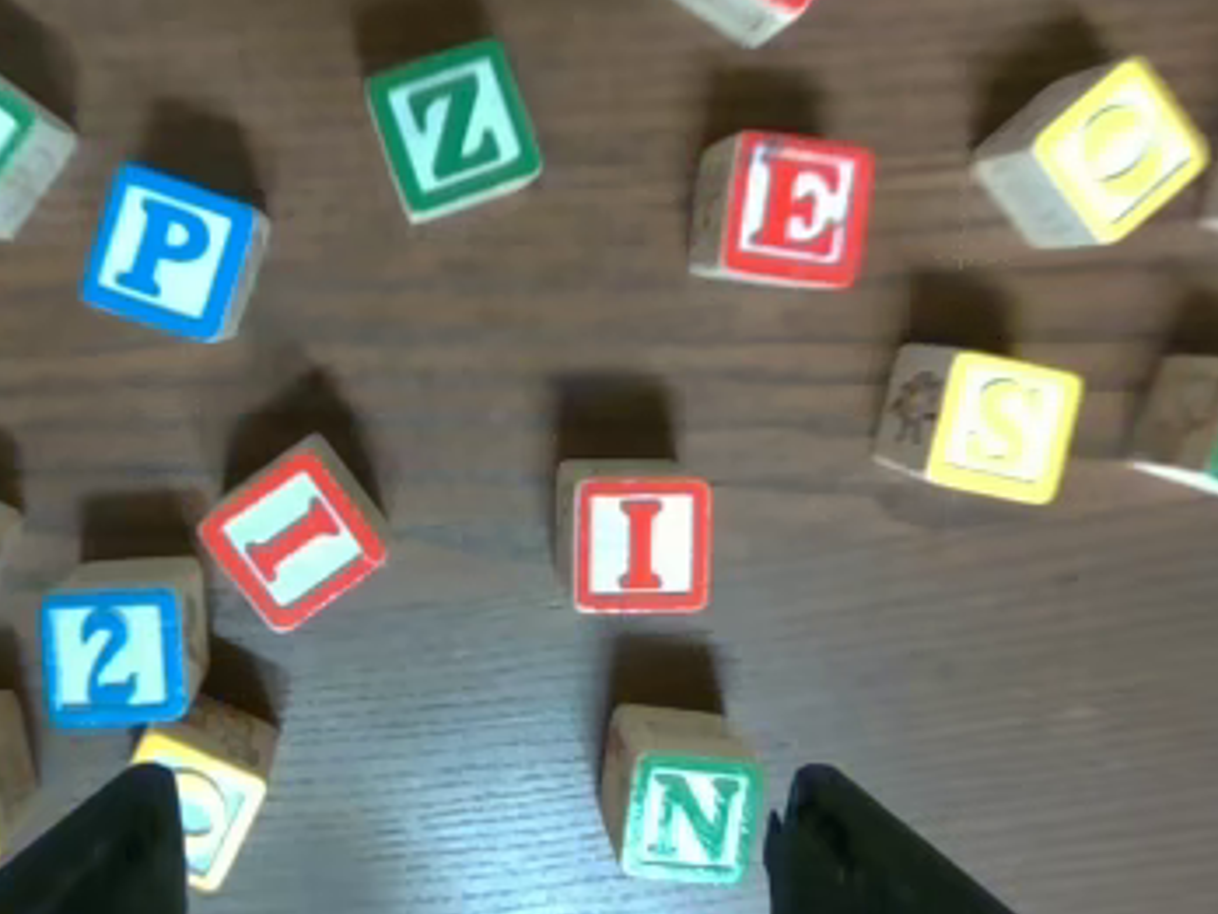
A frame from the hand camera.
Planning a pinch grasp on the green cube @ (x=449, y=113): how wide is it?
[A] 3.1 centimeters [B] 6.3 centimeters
[A] 3.1 centimeters

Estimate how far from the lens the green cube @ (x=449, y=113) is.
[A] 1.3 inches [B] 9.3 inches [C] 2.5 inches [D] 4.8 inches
[B] 9.3 inches

